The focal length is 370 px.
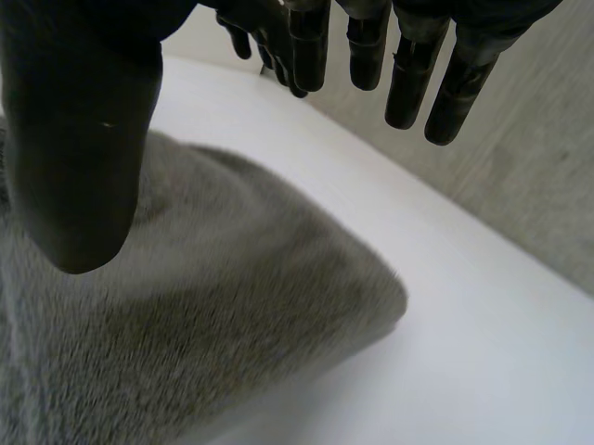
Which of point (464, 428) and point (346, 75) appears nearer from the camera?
point (464, 428)

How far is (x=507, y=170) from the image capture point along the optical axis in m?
0.589

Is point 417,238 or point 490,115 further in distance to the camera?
point 490,115

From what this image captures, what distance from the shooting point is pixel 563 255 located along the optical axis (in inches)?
21.70

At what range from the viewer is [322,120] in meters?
0.763

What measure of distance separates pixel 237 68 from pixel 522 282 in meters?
0.727

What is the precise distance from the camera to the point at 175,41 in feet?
2.486

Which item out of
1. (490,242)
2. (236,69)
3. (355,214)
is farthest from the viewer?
(236,69)

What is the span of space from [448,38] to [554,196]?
313mm

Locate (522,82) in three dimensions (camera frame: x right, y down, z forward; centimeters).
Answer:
(35.3, -21.1, 55.9)

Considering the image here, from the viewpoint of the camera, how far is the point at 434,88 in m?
0.649

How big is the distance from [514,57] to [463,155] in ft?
0.535

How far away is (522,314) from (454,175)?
31.0cm

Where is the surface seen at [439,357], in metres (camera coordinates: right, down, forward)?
(0.114, 0.108, 0.285)

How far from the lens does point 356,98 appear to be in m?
0.758

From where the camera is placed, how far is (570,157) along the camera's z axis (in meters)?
0.532

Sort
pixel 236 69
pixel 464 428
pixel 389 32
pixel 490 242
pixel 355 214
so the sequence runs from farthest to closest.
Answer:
pixel 236 69, pixel 389 32, pixel 490 242, pixel 355 214, pixel 464 428

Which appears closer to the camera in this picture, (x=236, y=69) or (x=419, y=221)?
(x=419, y=221)

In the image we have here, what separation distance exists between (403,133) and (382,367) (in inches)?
21.19

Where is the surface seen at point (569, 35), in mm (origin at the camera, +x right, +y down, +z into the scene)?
(391, -261, 514)

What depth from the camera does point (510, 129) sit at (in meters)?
0.579

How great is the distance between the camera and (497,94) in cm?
58.4

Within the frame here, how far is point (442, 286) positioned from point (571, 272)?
0.313 m
